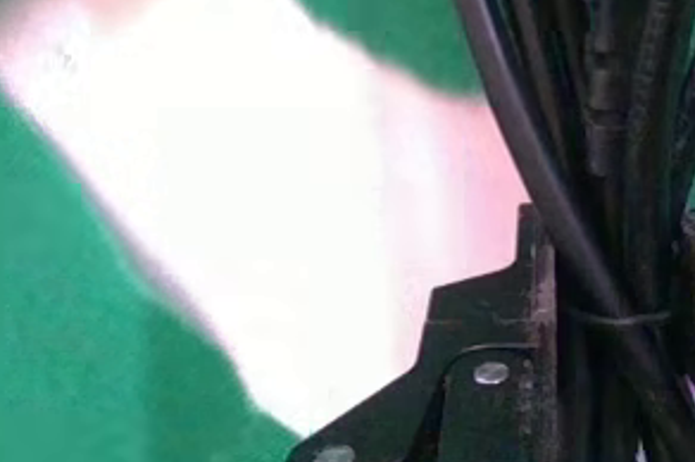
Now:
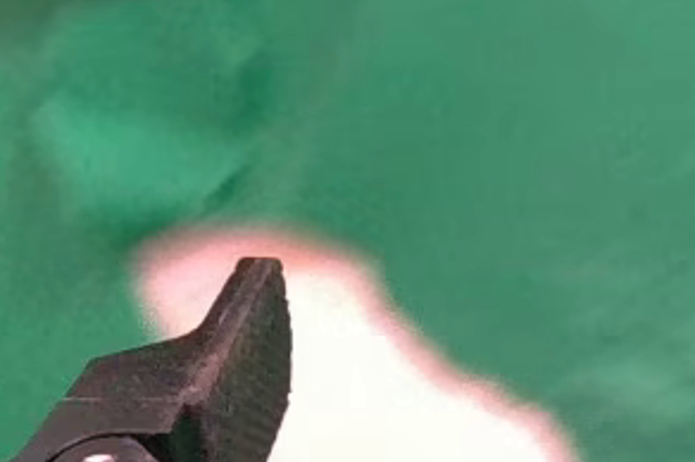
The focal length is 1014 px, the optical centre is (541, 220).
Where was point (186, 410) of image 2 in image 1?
on the gripper
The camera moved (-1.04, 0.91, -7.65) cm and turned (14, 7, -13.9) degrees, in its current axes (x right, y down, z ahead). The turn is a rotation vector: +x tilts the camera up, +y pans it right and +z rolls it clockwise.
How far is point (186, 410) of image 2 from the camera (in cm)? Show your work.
In image 1: it moves with the camera, so can't triangulate
Depth ≈ 11.6 cm
